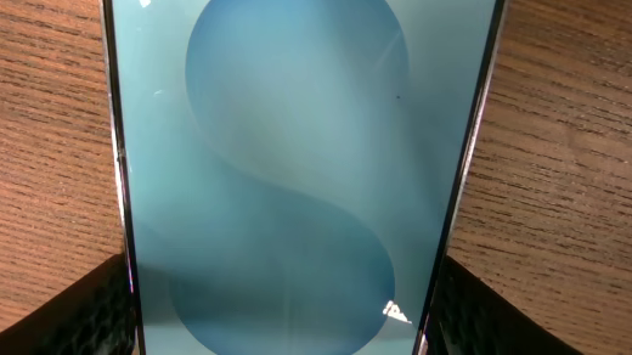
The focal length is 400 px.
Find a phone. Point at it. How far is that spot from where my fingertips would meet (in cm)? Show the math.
Where the fingertips would meet: pixel (279, 276), depth ≈ 9.5 cm
Phone: pixel (302, 28), depth ≈ 6.7 cm
Forward = object depth − fingertip depth = 6.7 − 9.5 = -2.8 cm
Right of the fingertips ≈ 0.4 cm
Down from the fingertips ≈ -5.2 cm
Straight-line distance = √(forward² + right² + down²) = √((-2.8)² + 0.4² + (-5.2)²) = 5.9 cm
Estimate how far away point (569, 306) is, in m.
0.098
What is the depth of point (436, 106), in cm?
7.3
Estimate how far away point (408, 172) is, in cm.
7.8
